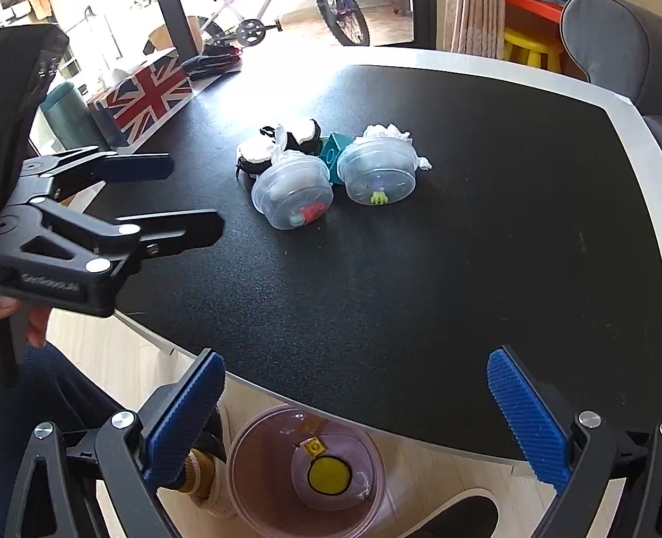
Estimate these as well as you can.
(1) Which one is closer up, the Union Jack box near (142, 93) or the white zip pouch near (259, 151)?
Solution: the white zip pouch
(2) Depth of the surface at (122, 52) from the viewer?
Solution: around 2015mm
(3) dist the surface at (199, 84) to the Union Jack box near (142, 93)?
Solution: around 137mm
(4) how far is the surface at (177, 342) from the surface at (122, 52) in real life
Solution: around 3249mm
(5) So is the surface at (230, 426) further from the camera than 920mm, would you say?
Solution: nope
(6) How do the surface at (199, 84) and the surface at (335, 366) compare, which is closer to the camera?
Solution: the surface at (335, 366)
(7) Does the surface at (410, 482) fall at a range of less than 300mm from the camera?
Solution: nope
